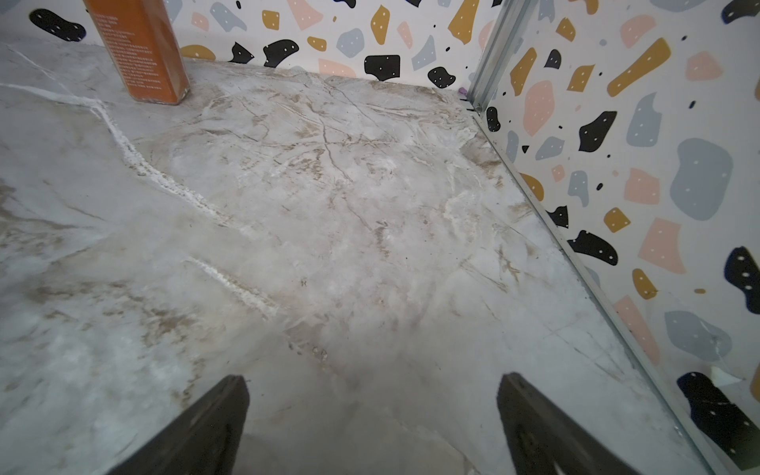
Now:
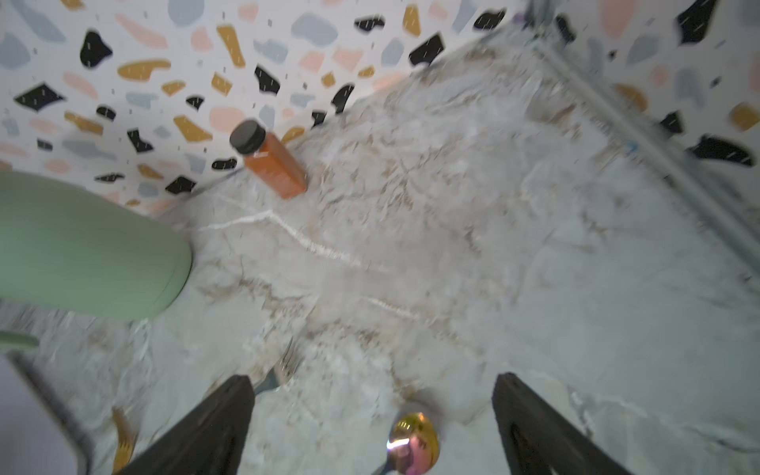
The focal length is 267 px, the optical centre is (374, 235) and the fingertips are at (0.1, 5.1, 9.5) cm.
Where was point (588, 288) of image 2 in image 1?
[499, 330]
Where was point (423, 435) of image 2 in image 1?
out of view
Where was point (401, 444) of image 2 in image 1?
out of view
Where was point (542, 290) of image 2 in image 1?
[451, 318]
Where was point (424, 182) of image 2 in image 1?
[344, 160]
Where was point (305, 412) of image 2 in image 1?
out of view
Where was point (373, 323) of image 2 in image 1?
[191, 303]
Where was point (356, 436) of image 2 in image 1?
out of view
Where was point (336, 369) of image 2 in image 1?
[58, 371]
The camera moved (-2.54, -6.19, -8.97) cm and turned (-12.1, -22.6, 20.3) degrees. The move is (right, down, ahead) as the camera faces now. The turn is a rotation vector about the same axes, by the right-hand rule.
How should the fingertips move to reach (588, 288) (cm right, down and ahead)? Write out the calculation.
Same point in image 1: (499, 330)
Lens distortion: small
Corrected for the turn = (499, 330) rotated by (12.1, 22.6, -20.3) degrees = (682, 207)
Disparity in x = 682 - 588 = 94 px
Pixels from centre = 682 - 374 = 308 px
Depth = (focal length * move right - pixels from centre * move ahead) / disparity = (267 * (-2.54) - 308 * (-8.97)) / 94 = (-678.18 - (-2762.76)) / 94 = 2084.58 / 94 = 22.2 cm
Right of the camera ~ 17.9 cm
Down from the camera ~ 4.1 cm
Offset = (right, down, depth) - fingertips = (17.9, 4.1, 22.2) - (0.1, 5.1, 9.5) = (17.8, -1.0, 12.7) cm
Would the fingertips close on that exact spot? no
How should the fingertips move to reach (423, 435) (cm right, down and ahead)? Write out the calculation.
Same point in image 1: out of view, so can't triangulate
Depth by eye ~ 20.4 cm
Right of the camera ~ 3.8 cm
Down from the camera ~ 14.3 cm
Offset = (right, down, depth) - fingertips = (3.8, 14.3, 20.4) - (0.1, 5.1, 9.5) = (3.7, 9.2, 10.9) cm
Would the fingertips close on that exact spot? no
